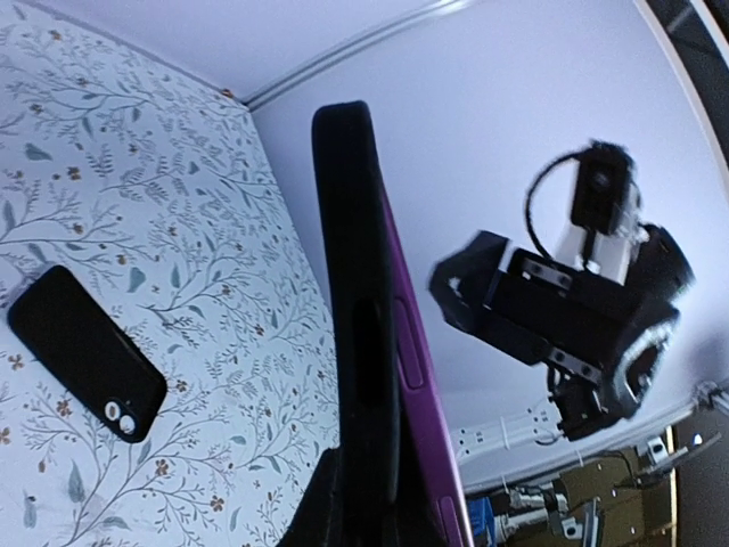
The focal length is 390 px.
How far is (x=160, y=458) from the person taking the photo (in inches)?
11.07

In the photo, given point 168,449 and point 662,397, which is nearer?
point 168,449

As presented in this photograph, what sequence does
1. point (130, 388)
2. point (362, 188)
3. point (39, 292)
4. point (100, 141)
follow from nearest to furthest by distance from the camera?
point (362, 188) < point (39, 292) < point (130, 388) < point (100, 141)

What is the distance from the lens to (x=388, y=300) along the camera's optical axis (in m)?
0.065

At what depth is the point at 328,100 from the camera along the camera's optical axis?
783 millimetres

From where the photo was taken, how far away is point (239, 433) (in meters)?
0.393

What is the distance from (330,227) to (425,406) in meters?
0.036

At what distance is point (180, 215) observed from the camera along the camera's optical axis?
445mm

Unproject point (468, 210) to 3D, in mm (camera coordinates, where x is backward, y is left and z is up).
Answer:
(-737, -211, 114)

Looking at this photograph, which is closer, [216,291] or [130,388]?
[130,388]

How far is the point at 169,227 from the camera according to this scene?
41.8 centimetres

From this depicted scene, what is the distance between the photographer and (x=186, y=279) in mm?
415

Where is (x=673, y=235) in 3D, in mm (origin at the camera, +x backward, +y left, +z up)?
(-632, -657, 69)

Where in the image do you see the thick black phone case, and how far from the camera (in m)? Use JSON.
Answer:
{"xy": [359, 285], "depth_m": 0.065}

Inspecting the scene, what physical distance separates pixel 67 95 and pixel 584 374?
0.528 m

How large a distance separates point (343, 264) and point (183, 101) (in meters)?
0.605

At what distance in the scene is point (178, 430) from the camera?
0.316 m

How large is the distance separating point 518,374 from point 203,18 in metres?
0.880
